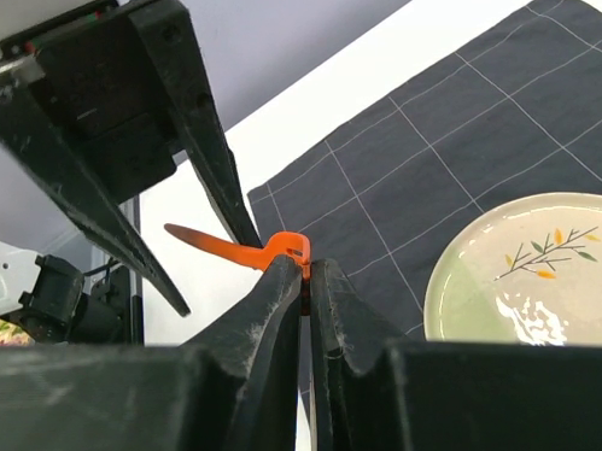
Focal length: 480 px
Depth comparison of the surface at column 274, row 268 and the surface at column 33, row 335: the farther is the surface at column 33, row 335.
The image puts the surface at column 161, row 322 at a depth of sixty-one centimetres.
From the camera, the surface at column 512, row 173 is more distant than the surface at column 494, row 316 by six centimetres.
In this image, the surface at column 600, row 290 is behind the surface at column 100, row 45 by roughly seventeen centimetres.
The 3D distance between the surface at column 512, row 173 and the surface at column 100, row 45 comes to thirty-nine centimetres.
